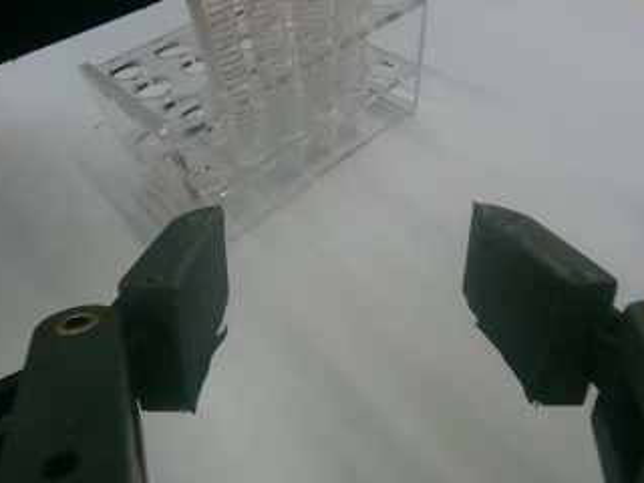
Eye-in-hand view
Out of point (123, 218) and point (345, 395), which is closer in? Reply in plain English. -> Measured from the camera, the closer of point (123, 218) and point (345, 395) is point (345, 395).
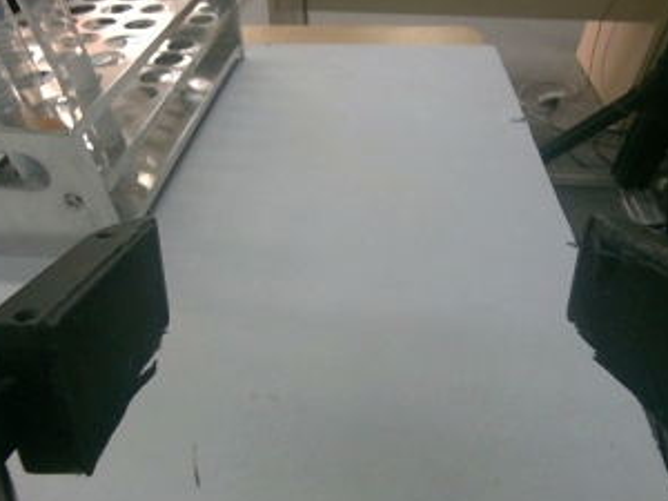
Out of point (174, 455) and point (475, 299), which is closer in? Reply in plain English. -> Measured from the camera, the closer of point (174, 455) and point (475, 299) is point (174, 455).
